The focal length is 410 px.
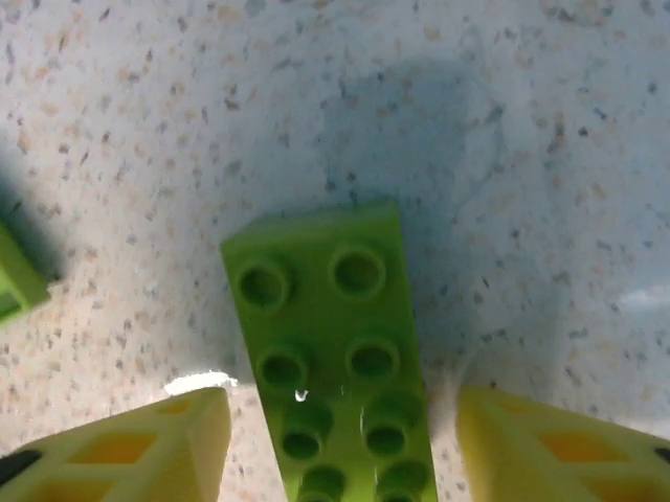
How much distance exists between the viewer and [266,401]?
0.258ft

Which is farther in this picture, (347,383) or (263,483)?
(263,483)

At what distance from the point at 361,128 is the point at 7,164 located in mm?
80

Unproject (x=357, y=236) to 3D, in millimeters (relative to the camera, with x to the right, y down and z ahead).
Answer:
(3, -3, 67)

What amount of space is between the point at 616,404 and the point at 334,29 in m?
0.100

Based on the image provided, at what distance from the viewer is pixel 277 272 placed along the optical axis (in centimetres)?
6.8

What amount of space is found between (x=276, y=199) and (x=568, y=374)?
0.248ft

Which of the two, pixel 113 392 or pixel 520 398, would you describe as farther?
pixel 113 392

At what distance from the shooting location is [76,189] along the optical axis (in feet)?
0.301

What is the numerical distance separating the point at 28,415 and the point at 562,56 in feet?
0.510

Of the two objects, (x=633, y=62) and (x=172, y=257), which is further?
(x=172, y=257)

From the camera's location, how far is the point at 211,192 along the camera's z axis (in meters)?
0.088

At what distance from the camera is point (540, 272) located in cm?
8.5

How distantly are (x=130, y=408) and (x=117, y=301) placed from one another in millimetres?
31

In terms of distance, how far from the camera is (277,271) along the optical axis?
68 millimetres

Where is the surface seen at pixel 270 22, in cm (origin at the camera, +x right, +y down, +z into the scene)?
(-1.3, -4.4, 7.7)

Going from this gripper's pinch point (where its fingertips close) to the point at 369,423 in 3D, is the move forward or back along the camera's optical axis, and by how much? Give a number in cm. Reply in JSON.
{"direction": "back", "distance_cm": 1.7}

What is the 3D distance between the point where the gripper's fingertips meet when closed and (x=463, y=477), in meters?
0.038

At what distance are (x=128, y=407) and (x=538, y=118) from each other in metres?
0.119

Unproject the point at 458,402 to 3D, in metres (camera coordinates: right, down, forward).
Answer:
(0.028, 0.034, 0.093)

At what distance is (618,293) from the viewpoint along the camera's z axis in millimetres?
84

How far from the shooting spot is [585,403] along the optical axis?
0.093 metres

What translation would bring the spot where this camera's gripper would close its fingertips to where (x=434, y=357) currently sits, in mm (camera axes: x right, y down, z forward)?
(21, -11, 1)

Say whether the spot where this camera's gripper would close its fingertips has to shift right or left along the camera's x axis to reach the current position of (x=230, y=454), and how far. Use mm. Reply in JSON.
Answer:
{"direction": "left", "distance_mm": 30}

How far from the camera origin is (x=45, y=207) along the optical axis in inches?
3.70
